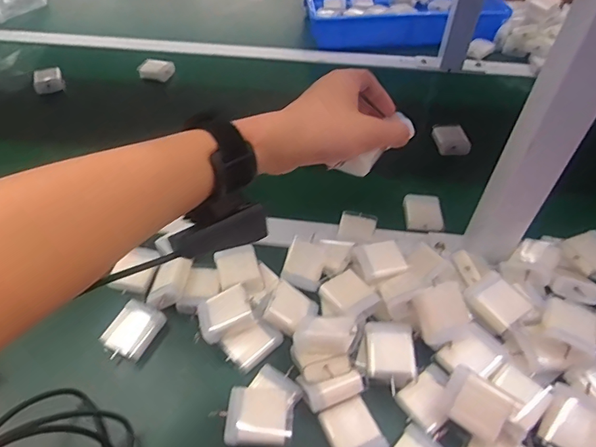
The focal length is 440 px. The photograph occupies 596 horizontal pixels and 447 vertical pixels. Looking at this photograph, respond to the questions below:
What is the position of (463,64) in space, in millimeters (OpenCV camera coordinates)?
(297, -287, 808)

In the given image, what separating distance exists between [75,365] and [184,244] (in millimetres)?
195

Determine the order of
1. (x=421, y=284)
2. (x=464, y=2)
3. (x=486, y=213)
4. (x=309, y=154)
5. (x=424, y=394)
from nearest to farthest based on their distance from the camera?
(x=309, y=154) → (x=424, y=394) → (x=421, y=284) → (x=486, y=213) → (x=464, y=2)

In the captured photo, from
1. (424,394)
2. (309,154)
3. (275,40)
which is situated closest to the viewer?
(309,154)

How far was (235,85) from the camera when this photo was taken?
0.804 m

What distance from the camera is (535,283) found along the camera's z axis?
450mm

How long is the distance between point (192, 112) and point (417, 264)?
1.719 ft

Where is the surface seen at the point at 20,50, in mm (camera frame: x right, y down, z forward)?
(-581, -360, 911)

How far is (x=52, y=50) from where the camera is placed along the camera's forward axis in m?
0.887

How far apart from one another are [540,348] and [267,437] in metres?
0.245

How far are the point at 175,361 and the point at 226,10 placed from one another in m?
0.933

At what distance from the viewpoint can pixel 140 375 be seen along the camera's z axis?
1.351 ft

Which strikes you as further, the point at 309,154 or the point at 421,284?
the point at 421,284

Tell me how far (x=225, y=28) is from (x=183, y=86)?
0.410 m

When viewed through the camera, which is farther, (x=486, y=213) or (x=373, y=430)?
(x=486, y=213)

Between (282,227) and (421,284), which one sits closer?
(421,284)

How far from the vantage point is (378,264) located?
0.454 meters

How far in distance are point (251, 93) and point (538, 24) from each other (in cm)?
57.0

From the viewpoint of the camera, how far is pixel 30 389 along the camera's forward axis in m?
0.387

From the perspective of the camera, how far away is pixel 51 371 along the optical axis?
1.314 ft

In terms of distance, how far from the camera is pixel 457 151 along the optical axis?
639mm

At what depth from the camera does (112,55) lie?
2.732 feet

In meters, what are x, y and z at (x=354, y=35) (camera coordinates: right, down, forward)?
(0.110, -0.366, 0.871)
